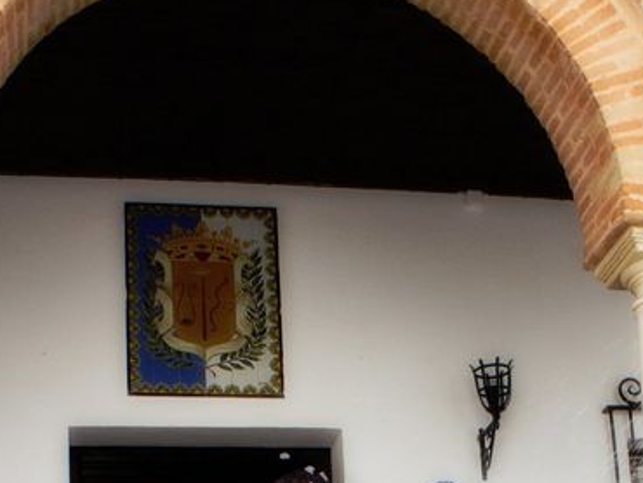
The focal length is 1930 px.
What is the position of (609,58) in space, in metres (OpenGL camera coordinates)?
(1.25, 0.80, -8.43)

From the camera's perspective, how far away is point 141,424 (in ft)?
32.4

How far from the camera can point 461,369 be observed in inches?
409

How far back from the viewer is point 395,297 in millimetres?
10466

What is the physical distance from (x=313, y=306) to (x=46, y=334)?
1432 millimetres

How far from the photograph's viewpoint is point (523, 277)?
35.1 feet

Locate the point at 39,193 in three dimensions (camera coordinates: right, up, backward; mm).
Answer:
(-1495, 252, -10281)

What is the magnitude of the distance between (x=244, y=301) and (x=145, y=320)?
1.81 feet

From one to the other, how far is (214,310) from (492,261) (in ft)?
5.31

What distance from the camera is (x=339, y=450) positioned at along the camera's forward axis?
10.1 meters

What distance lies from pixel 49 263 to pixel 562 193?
9.67 feet

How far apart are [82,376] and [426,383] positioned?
183 centimetres

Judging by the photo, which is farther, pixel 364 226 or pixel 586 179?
pixel 364 226

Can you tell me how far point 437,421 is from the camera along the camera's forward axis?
10.3 meters

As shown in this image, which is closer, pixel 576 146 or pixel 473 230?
pixel 576 146

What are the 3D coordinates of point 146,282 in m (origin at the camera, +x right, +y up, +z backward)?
(-0.92, -0.21, -10.16)

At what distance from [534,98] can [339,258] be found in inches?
81.4

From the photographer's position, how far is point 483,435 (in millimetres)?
10232

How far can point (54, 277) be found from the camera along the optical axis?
10.1 meters

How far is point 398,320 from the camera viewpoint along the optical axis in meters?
10.4
